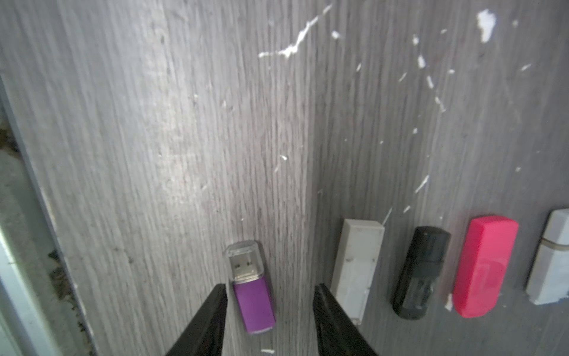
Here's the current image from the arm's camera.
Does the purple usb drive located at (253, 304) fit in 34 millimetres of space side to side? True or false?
true
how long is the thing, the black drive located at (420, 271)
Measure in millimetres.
~50 millimetres
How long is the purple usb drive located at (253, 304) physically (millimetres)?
~46 millimetres
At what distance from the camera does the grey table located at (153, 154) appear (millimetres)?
~85 millimetres
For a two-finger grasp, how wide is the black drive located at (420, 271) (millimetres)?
~18 millimetres
